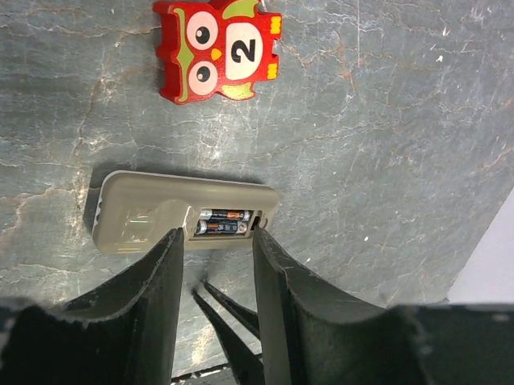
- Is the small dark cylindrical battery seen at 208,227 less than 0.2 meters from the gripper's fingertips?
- Yes
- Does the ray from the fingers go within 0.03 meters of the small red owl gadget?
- No
